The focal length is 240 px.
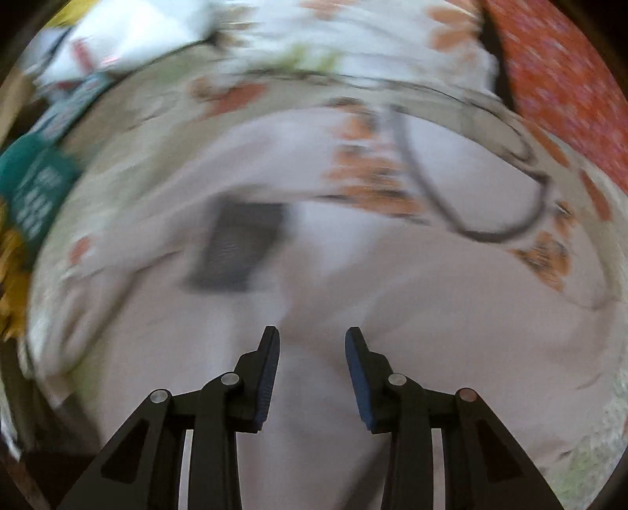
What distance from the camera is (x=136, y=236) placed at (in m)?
0.20

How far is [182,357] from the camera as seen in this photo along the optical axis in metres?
0.14

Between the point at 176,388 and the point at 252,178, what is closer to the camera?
the point at 176,388

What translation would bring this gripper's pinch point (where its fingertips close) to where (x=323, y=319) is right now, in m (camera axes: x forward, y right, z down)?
(0.013, 0.007, -0.007)

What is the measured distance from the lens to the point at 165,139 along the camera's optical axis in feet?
0.82

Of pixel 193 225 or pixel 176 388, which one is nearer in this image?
pixel 176 388

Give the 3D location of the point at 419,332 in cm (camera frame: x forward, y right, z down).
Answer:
(12.6, 6.3, 3.6)

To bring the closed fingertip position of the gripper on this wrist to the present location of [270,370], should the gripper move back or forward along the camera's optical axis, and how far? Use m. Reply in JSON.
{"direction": "back", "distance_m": 0.036}

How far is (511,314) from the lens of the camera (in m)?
0.12

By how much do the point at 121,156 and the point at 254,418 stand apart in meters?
0.40

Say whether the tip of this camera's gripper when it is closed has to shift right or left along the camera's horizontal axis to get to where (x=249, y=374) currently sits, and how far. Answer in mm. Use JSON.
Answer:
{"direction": "left", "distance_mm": 23}

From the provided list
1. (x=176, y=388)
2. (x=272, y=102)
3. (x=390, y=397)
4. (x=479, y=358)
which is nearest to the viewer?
(x=390, y=397)

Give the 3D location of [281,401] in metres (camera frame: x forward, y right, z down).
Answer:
(0.126, -0.017, 0.077)

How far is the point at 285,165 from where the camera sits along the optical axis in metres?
0.20

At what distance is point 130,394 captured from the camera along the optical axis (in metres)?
0.13

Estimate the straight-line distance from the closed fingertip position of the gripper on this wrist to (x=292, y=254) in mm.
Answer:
60

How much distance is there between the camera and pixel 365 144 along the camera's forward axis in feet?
0.64

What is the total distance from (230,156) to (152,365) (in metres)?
0.20

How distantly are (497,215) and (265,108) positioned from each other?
264 millimetres

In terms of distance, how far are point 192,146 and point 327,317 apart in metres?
0.24

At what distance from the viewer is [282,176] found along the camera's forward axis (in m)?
0.19

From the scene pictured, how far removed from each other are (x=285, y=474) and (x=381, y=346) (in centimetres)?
9.9

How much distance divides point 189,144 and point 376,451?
0.34m

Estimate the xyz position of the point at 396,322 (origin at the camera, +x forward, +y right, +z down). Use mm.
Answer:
(131, 50, 30)

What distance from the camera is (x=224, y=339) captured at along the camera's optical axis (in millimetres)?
146

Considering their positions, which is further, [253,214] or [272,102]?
[272,102]

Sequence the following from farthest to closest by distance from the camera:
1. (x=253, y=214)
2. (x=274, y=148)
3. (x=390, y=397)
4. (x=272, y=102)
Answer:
1. (x=272, y=102)
2. (x=274, y=148)
3. (x=253, y=214)
4. (x=390, y=397)
